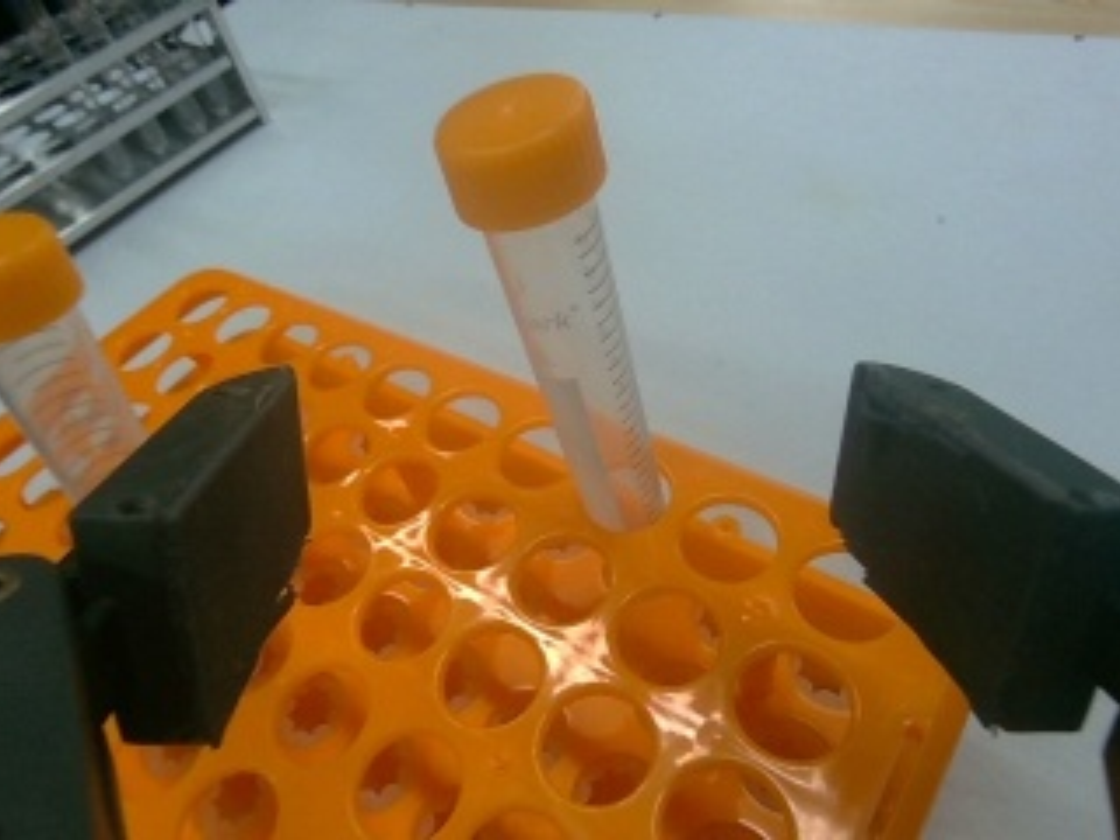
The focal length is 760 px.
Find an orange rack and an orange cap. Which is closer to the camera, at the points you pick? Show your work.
Orange rack: at (540, 673), depth ≈ 13.2 cm
Orange cap: at (519, 152), depth ≈ 9.0 cm
Compare the depths: 9.0 < 13.2
Answer: orange cap
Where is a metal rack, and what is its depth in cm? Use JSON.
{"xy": [26, 134], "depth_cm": 36.9}
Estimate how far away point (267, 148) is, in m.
0.419
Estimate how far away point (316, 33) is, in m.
0.531
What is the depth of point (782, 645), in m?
0.126
